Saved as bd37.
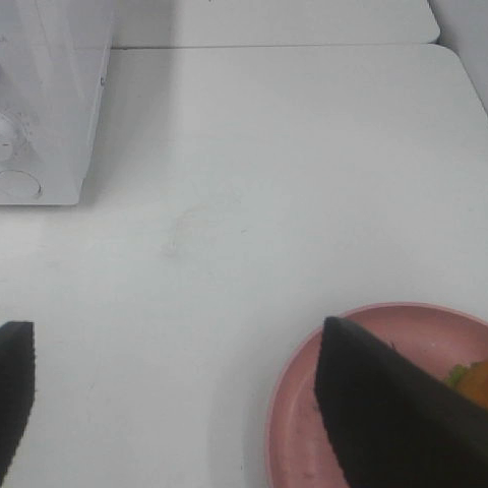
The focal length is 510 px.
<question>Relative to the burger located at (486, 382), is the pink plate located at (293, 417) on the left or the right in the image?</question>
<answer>left</answer>
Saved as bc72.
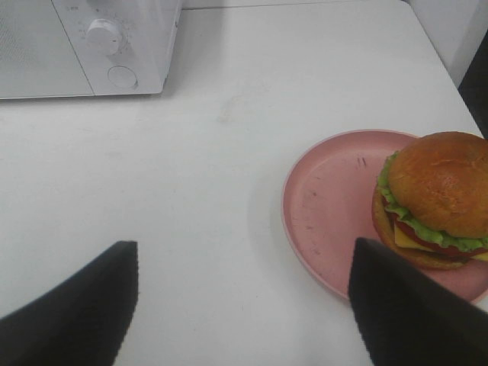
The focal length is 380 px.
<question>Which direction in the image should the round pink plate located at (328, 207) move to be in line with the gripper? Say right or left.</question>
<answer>left</answer>
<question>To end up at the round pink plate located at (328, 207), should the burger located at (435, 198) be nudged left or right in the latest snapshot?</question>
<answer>left</answer>
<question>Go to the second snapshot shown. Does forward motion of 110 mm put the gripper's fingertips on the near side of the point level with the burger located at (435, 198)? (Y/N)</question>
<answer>Y</answer>
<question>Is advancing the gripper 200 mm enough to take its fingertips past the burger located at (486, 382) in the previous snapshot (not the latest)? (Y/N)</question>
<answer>Y</answer>
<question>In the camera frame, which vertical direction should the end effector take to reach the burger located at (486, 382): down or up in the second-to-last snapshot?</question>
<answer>down</answer>
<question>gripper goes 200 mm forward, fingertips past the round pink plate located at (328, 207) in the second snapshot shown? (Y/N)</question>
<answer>N</answer>
